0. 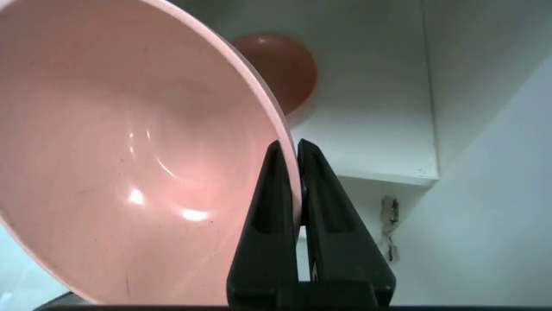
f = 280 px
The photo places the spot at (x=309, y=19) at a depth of 15.9 in.
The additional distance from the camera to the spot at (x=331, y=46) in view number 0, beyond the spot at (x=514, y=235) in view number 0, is 8.3 in.
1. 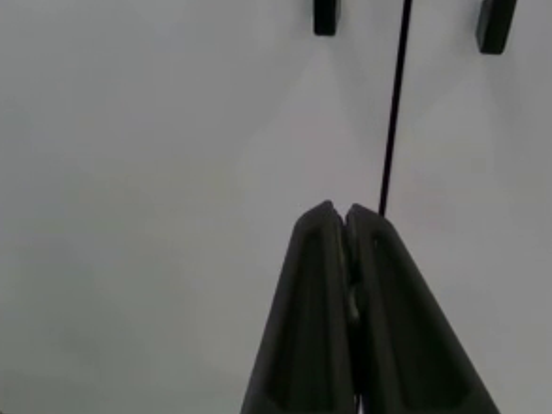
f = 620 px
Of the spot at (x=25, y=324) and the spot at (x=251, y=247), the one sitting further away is the spot at (x=25, y=324).
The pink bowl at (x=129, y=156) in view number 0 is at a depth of 6.5 in.
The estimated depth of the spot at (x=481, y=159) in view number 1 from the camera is 13.1 in.
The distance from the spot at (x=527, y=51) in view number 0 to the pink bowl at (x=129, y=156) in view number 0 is 9.2 in.
